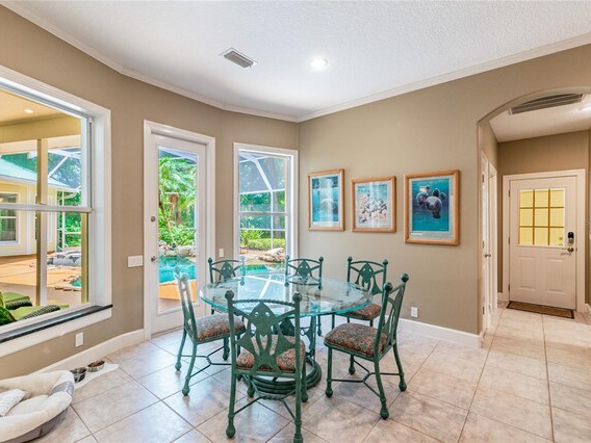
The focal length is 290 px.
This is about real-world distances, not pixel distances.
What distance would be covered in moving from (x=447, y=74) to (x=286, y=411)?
364 centimetres

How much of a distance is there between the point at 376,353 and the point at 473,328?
5.72ft

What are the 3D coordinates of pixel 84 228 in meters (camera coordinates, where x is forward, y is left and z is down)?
(2.80, 2.09, 0.07)

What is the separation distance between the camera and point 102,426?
186cm

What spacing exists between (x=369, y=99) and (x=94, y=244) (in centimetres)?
365

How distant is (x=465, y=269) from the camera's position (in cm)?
318

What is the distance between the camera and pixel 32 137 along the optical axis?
2.38 metres

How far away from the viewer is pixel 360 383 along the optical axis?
7.82 feet

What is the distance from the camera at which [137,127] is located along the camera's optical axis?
312cm

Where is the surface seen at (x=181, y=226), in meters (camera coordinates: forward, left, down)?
(3.60, 1.44, 0.06)

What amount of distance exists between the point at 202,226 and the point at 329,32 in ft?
8.54

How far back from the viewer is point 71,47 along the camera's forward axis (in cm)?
250

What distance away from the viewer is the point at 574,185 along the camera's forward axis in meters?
4.50

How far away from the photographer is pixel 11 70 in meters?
2.08

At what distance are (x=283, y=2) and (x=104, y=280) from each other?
2.92 meters

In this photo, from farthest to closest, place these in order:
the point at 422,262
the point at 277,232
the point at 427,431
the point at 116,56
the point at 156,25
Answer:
the point at 277,232 > the point at 422,262 > the point at 116,56 > the point at 156,25 > the point at 427,431

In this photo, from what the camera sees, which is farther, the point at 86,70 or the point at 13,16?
the point at 86,70

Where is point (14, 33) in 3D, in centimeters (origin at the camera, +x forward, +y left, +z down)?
(210, 210, -140)

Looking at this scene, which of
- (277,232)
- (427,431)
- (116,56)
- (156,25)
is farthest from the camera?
(277,232)

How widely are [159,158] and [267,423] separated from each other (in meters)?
2.95

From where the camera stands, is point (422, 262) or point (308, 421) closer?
point (308, 421)

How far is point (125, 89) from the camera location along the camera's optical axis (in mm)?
3010

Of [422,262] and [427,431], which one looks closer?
[427,431]
